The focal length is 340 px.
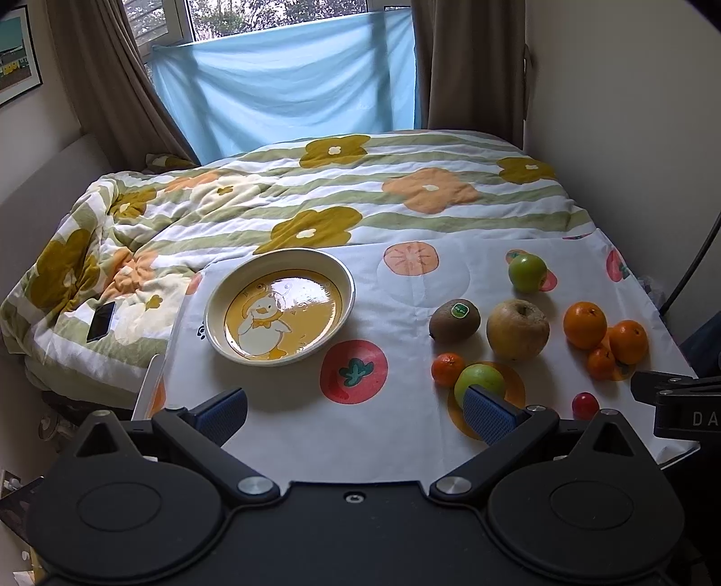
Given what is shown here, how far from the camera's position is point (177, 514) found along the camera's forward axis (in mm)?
48

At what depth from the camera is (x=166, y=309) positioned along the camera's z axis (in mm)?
745

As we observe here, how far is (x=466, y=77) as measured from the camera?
1172mm

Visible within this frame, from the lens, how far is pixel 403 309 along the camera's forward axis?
0.427 m

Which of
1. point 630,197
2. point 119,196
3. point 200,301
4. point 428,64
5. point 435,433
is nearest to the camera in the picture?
point 435,433

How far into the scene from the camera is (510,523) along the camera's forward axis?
4.7 centimetres

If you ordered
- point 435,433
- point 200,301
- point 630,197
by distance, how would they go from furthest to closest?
point 630,197 → point 200,301 → point 435,433

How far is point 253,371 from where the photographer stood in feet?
1.262

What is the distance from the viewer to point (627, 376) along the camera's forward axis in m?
0.315

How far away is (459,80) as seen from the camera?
1183 millimetres

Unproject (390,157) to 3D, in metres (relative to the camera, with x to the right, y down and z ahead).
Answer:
(0.130, -0.562, 1.115)

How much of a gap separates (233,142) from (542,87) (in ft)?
4.977

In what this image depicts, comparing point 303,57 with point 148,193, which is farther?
point 303,57

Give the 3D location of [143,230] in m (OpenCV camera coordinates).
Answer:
(-0.734, -0.291, 0.980)

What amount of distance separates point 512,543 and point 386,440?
289 mm

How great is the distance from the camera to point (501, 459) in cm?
6.9

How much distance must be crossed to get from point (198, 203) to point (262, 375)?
0.940m

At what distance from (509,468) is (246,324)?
40.3cm

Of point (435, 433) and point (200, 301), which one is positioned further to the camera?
point (200, 301)

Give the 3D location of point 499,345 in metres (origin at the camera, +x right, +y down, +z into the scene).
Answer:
(0.156, 0.035, 0.335)

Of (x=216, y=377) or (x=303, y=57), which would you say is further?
(x=303, y=57)

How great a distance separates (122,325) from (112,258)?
310 mm

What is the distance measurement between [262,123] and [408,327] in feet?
5.005
